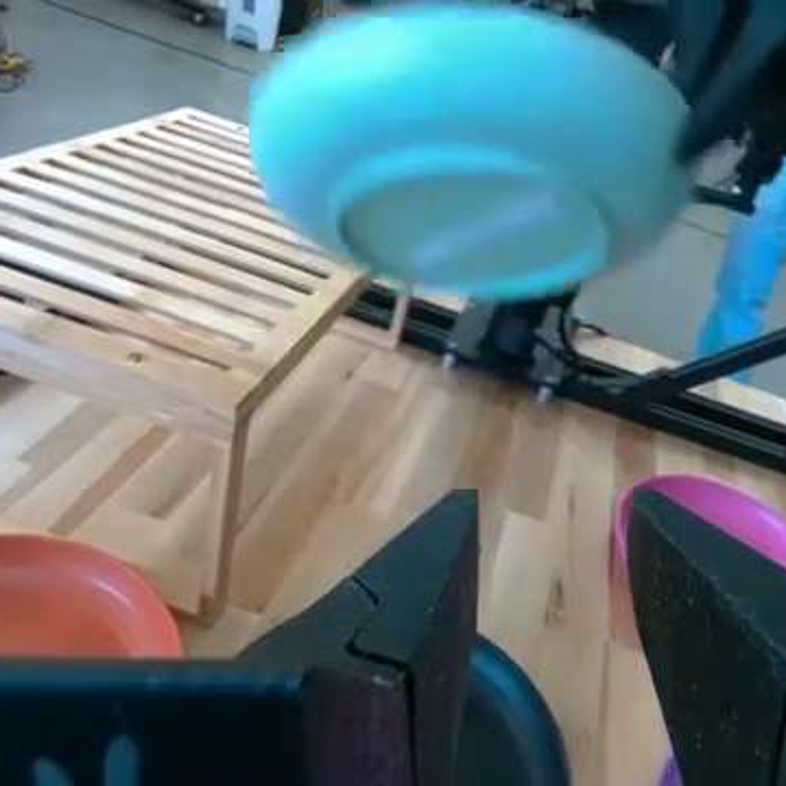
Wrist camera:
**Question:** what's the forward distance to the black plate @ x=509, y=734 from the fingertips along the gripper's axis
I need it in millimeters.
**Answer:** I'd say 221 mm.

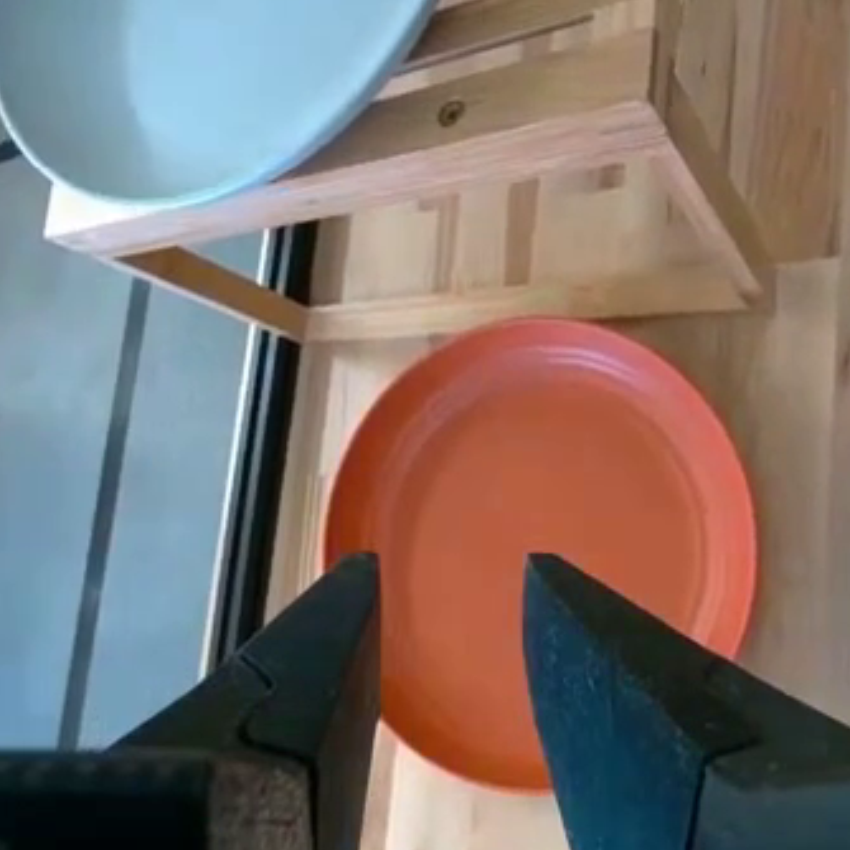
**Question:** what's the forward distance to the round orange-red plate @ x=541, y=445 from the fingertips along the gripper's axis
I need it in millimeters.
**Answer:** I'd say 254 mm.

